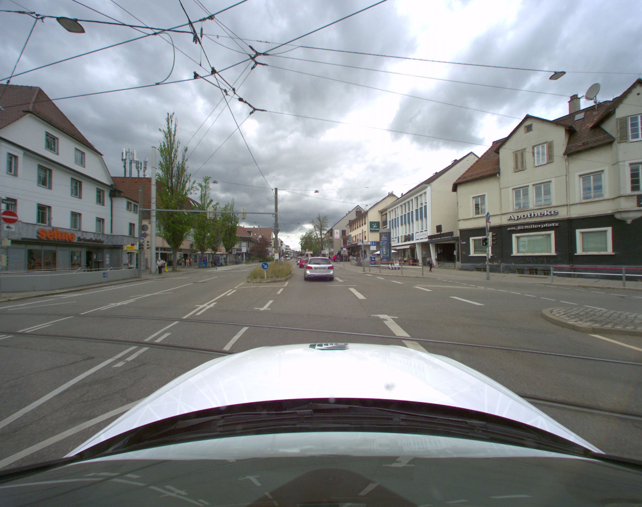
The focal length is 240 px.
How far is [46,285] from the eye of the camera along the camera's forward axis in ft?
40.6

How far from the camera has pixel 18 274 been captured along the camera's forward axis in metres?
14.0

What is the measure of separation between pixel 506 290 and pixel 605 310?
15.0 feet

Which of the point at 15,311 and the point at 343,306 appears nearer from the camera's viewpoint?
the point at 343,306

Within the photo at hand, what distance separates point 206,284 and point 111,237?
872 inches

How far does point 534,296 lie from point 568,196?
14828mm

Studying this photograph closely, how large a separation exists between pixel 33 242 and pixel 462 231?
3548 cm

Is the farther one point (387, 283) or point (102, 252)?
point (102, 252)

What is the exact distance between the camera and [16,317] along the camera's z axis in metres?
6.39

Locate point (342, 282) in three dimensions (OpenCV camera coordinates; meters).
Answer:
(0.95, 1.65, 13.32)

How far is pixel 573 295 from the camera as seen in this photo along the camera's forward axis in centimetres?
880

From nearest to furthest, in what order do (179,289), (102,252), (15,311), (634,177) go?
(15,311)
(179,289)
(634,177)
(102,252)

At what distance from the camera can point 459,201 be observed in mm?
23995

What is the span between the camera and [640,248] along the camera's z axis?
48.8 ft

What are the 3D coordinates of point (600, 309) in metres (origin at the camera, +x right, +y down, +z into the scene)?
(6.72, 1.38, 5.88)

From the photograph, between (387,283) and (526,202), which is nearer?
(387,283)

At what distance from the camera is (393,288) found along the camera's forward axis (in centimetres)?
1065

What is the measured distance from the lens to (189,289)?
37.3 feet

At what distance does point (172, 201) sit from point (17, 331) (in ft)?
81.9

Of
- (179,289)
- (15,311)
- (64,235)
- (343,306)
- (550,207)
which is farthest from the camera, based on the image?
(64,235)

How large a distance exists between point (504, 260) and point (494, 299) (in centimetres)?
1644

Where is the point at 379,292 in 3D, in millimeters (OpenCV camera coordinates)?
(2072, 1562, 9285)

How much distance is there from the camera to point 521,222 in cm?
1972
